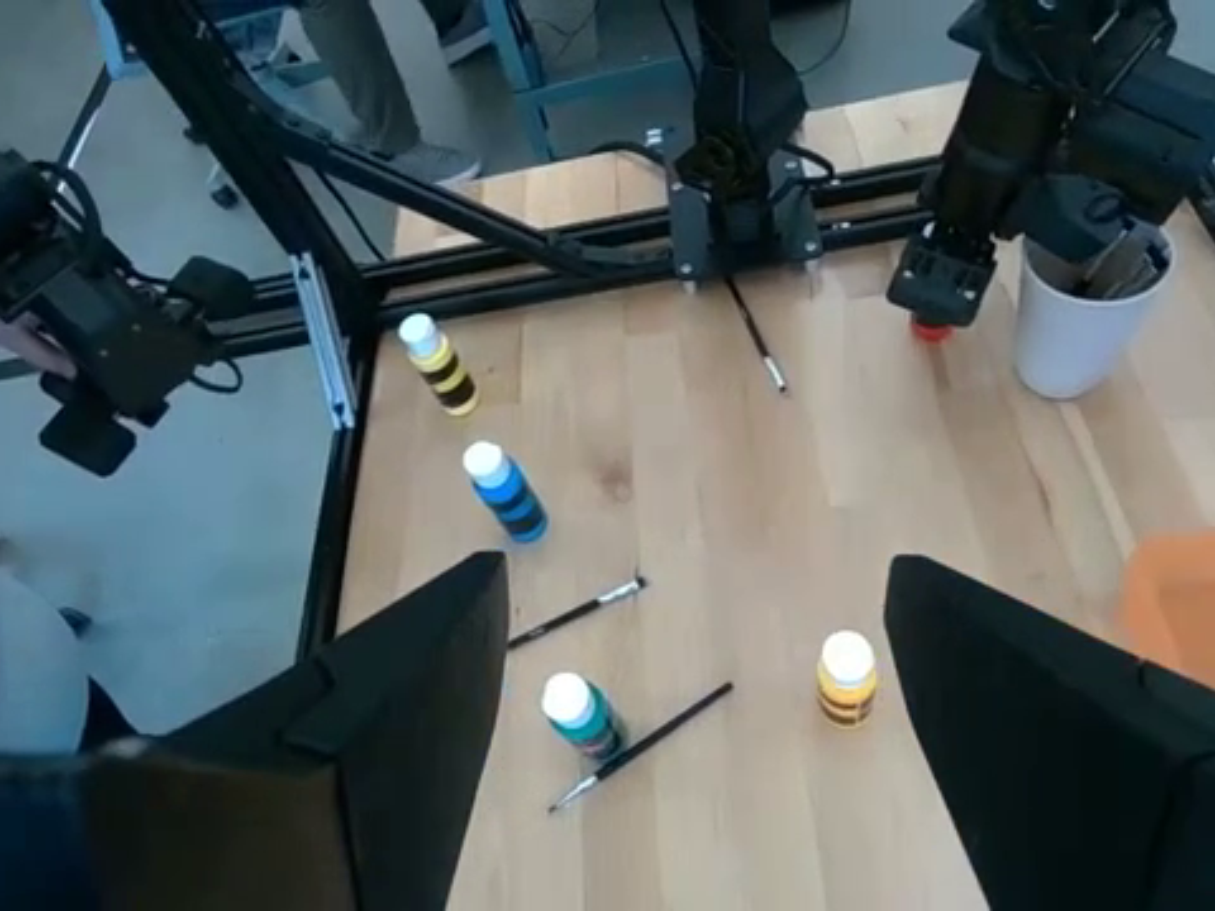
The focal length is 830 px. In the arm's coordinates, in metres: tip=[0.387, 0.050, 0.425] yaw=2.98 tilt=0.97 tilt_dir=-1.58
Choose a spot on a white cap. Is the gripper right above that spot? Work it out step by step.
White cap: at (849, 654)
Where the gripper would land: (816, 899)
Error right in the picture: about 0.033 m
Error up in the picture: about 0.107 m
Picture right, in the arm's axes = (cos(yaw), sin(yaw)) = (cos(2.98), sin(2.98)) = (-0.987, 0.161)
Picture up, in the arm's axes = (-sin(yaw), cos(yaw)) = (-0.161, -0.987)
Move = error right * picture right + error up * picture up = 0.033 * (-0.987, 0.161) + 0.107 * (-0.161, -0.987) = (-0.050, -0.100) m
Goal = tip + move = (0.387, 0.050) + (-0.050, -0.100) = (0.337, -0.050) m
Distance to move = sqrt((-0.050)^2 + (-0.100)^2) = 0.112 m
Lined up (within 0.02 m)? 0.112 >= 0.02, so no
